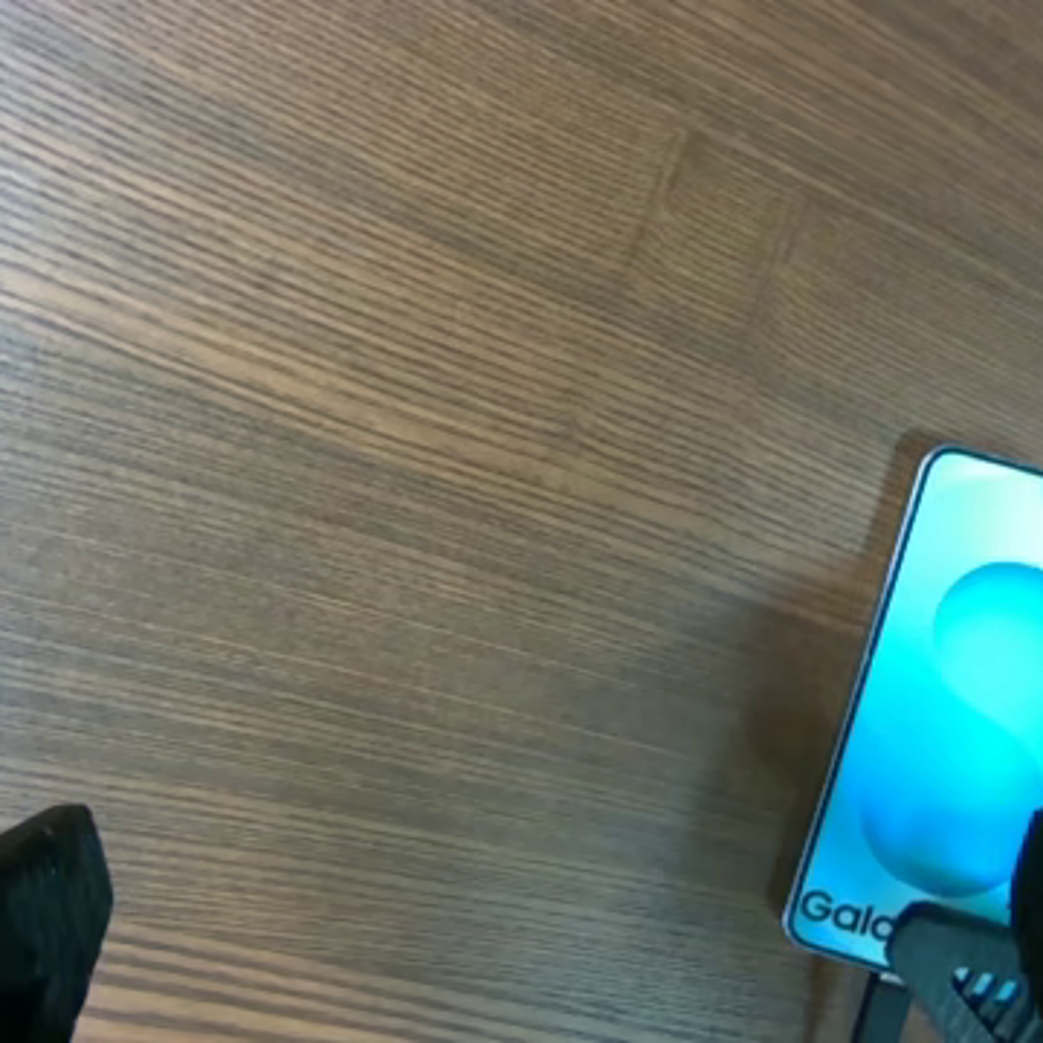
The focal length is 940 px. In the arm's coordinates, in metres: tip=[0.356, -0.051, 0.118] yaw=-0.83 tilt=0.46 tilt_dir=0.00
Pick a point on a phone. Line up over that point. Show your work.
Phone: pixel (983, 711)
Going straight down, the gripper lands at: (386, 600)
Gap right in the picture ≈ 0.169 m
Gap up in the picture ≈ -0.039 m
Picture right, in the arm's axes = (cos(yaw), sin(yaw)) = (cos(-0.83), sin(-0.83)) = (0.675, -0.738)
Picture up, in the arm's axes = (-sin(yaw), cos(yaw)) = (0.738, 0.675)
Move = gap right × picture right + gap up × picture up = 0.169 × (0.675, -0.738) + (-0.039) × (0.738, 0.675) = (0.085, -0.151) m
New position = tip + move = (0.356, -0.051) + (0.085, -0.151) = (0.441, -0.202) m
Distance to move = √(0.085² + (-0.151)²) = 0.173 m
Lined up before moving (within 0.02 m)? 0.173 ≥ 0.02, so no
